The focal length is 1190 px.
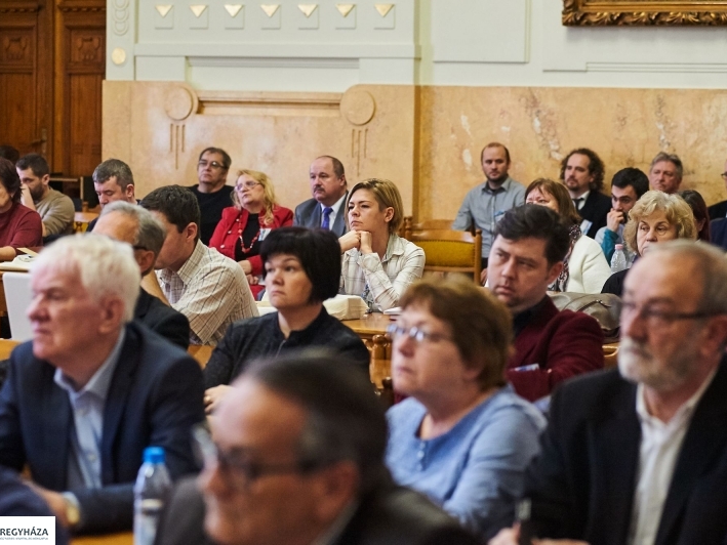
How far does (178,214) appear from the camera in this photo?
4644 millimetres

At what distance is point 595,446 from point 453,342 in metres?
0.37

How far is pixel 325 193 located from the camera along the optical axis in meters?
8.10

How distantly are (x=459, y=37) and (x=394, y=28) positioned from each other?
53cm

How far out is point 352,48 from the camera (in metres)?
9.58

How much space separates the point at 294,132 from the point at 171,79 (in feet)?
3.82

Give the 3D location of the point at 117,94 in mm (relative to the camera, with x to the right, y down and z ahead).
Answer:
(-2111, -1526, 10202)

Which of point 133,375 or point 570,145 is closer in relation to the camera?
point 133,375

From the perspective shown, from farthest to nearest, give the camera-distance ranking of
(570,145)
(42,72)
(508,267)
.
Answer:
(42,72) > (570,145) > (508,267)

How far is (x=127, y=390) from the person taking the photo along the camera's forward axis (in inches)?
102

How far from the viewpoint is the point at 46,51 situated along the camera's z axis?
41.1 ft

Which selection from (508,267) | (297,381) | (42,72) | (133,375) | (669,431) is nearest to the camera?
(297,381)

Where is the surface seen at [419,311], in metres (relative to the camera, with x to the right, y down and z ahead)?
(0.12, 0.08, 2.48)

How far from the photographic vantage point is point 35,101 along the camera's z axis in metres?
12.5

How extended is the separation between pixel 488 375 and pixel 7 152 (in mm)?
8926

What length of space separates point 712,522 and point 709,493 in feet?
0.18

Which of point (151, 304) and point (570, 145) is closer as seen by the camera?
point (151, 304)

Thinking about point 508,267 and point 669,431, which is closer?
point 669,431

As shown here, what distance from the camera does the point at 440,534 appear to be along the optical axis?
155cm

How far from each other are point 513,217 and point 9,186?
4.41 m

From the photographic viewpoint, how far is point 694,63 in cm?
909

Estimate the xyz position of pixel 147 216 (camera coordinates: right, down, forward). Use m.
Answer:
(-0.71, -0.18, 3.90)

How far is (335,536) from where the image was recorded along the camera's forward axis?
153 centimetres
